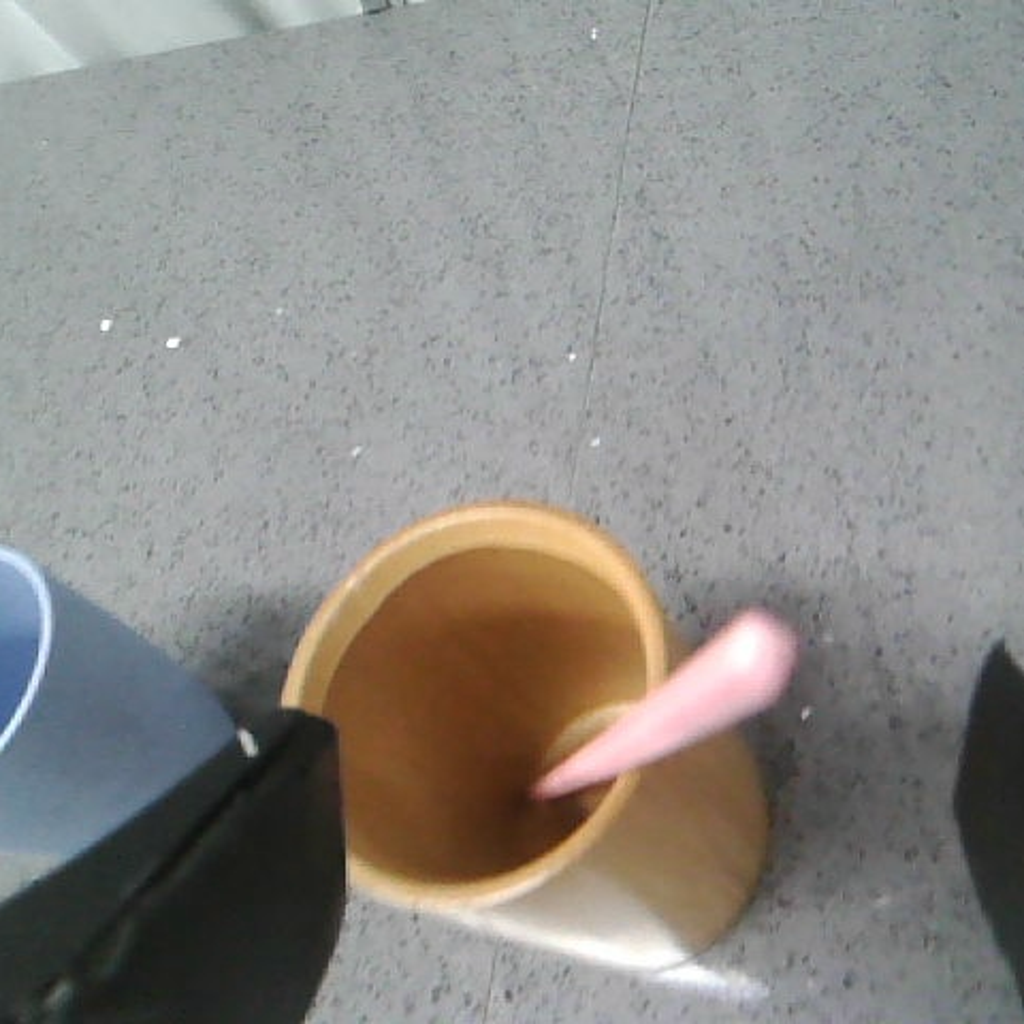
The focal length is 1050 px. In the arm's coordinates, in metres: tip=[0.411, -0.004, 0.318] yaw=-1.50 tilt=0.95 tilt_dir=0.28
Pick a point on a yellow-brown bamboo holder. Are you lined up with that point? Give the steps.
Yellow-brown bamboo holder: at (525, 728)
Going straight down, the gripper lands at: (868, 997)
Gap right in the picture ≈ -0.081 m
Gap up in the picture ≈ 0.068 m
Picture right, in the arm's axes = (cos(yaw), sin(yaw)) = (cos(-1.50), sin(-1.50)) = (0.071, -0.997)
Picture up, in the arm's axes = (-sin(yaw), cos(yaw)) = (0.997, 0.071)
Move = gap right * picture right + gap up * picture up = -0.081 * (0.071, -0.997) + 0.068 * (0.997, 0.071) = (0.062, 0.086) m
Goal = tip + move = (0.411, -0.004) + (0.062, 0.086) = (0.473, 0.082) m
Length of the move = sqrt(0.062^2 + 0.086^2) = 0.106 m
Lined up (within 0.02 m)? 0.106 >= 0.02, so no
